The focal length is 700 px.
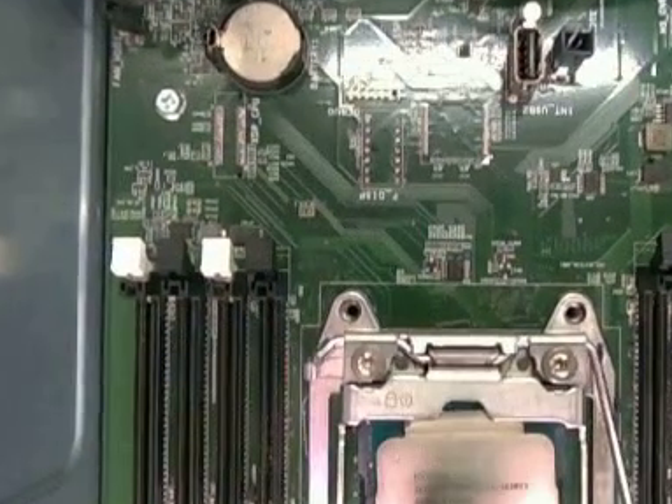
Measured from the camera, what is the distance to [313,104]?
179 millimetres

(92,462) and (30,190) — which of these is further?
(92,462)

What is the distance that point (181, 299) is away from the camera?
17.3 centimetres

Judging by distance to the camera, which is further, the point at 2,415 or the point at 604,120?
the point at 604,120

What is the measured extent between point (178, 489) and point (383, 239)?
3.14 inches

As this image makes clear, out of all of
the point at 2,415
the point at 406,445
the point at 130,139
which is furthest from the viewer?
the point at 130,139

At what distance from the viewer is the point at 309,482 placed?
0.171m

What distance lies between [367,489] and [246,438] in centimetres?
3.2

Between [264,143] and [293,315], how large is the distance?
0.044m

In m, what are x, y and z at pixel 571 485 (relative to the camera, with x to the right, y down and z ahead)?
(0.057, 0.057, 0.162)

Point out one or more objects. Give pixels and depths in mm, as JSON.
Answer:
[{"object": "chip", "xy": [469, 482], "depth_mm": 161}]

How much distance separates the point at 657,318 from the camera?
0.163 m

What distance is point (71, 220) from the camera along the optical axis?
17.2 centimetres

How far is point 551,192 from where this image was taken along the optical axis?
17.1 centimetres

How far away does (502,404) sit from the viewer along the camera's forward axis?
0.533 feet

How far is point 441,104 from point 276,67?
4.2cm

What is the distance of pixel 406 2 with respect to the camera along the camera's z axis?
0.179 m

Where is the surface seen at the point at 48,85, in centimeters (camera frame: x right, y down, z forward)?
(-6.3, -3.7, 16.3)
